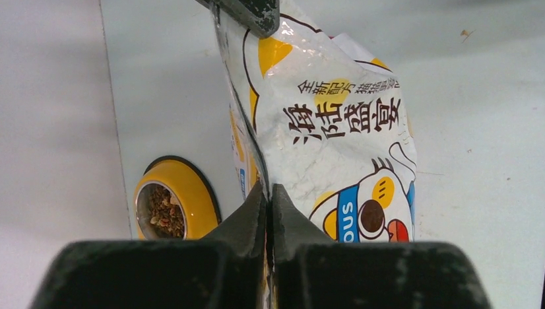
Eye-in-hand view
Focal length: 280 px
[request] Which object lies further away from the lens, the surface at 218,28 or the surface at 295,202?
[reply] The surface at 295,202
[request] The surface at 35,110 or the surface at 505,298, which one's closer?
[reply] The surface at 505,298
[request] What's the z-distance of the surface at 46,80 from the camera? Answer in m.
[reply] 0.51 m
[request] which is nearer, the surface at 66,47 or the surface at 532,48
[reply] The surface at 532,48
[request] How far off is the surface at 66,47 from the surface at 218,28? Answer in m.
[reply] 0.58 m
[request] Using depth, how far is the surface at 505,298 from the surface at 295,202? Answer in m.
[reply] 0.32 m
